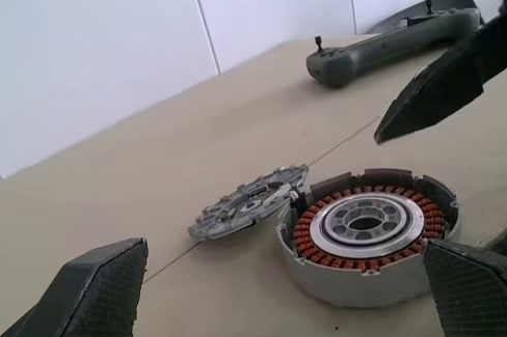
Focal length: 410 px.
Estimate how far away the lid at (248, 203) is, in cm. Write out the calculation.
Real size ≈ 8.6 cm
Edges: (191, 235), (308, 171)
Size in pixels = √((308 - 191)² + (235 - 171)²) = 133 px
Distance = focal length × real size / size in pixels = 410 × 8.6 / 133 = 26.5 cm
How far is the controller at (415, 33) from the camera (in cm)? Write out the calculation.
Real size ≈ 21.2 cm
Edges: (307, 69), (479, 12)
Size in pixels = √((479 - 307)² + (69 - 12)²) = 181 px
Distance = focal length × real size / size in pixels = 410 × 21.2 / 181 = 48.0 cm
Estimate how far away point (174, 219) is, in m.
0.312
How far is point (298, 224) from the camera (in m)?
0.232
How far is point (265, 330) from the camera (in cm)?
19.7
